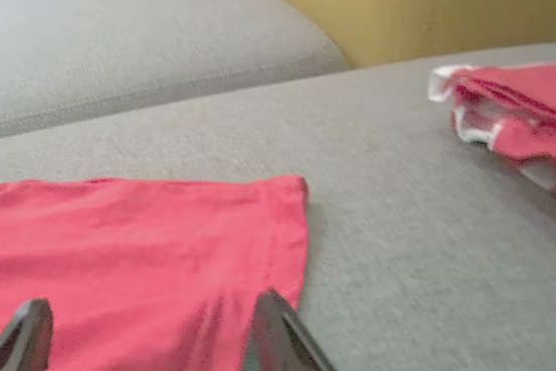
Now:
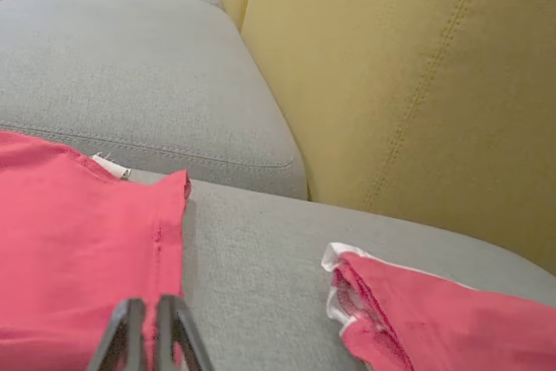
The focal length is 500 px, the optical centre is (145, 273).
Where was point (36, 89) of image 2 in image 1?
[51, 71]
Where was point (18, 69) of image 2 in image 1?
[25, 61]
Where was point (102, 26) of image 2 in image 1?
out of view
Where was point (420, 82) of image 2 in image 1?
out of view
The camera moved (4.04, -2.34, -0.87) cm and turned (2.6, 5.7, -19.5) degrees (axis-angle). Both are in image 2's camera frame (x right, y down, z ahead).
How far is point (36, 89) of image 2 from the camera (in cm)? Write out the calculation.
Same point in image 1: (51, 71)
Lens distortion: small
Corrected for the turn = (51, 71) rotated by (-2.6, -5.7, 19.5) degrees = (71, 65)
Shift in x = 71 - 36 = 35 px
Pixels from centre = 71 - 145 = -74 px
Depth = (focal length · move right - pixels from centre · move ahead) / shift = (500 · 4.04 - (-74) · (-0.87)) / 35 = (2020 - 64.38) / 35 = 1955.62 / 35 = 55.9 cm
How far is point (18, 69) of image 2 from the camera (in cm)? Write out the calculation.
Same point in image 1: (25, 61)
Lens distortion: small
Corrected for the turn = (25, 61) rotated by (-2.6, -5.7, 19.5) degrees = (50, 47)
Shift in x = 50 - 18 = 32 px
Pixels from centre = 50 - 145 = -95 px
Depth = (focal length · move right - pixels from centre · move ahead) / shift = (500 · 4.04 - (-95) · (-0.87)) / 32 = (2020 - 82.65) / 32 = 1937.35 / 32 = 60.5 cm
